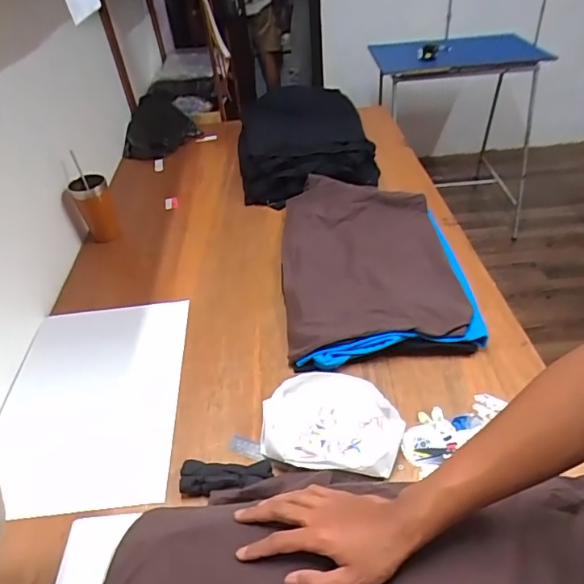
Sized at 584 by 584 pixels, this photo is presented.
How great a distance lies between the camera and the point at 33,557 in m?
0.630

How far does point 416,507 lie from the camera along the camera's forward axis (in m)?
0.464

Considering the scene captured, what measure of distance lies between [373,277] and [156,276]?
20.38 inches

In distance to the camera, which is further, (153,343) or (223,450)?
(153,343)

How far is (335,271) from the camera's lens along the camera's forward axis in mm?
984

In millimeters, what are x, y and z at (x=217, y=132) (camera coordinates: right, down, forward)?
(-244, -522, 1566)

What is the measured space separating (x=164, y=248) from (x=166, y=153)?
44.3 centimetres

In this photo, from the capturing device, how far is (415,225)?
113.7 centimetres

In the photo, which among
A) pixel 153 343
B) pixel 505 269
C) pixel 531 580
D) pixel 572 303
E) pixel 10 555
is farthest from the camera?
pixel 505 269

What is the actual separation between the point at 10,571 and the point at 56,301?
698 millimetres

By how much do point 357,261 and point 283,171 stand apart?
335 millimetres

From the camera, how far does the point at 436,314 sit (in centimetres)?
84.5

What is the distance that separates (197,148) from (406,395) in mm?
1074

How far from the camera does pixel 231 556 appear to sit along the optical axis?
19.78 inches

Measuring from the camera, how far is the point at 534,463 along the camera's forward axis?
42.7 centimetres

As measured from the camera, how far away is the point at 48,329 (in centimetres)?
96.7

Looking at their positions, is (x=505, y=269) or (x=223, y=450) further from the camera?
(x=505, y=269)

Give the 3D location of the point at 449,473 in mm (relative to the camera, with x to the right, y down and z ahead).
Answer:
(155, 178, 470)

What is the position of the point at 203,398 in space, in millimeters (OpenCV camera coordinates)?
(-147, 176, 796)

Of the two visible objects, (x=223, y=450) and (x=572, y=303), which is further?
(x=572, y=303)

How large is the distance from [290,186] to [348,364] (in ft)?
1.872

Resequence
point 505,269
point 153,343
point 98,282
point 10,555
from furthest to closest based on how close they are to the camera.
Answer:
point 505,269
point 98,282
point 153,343
point 10,555

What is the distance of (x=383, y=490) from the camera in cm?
56.1
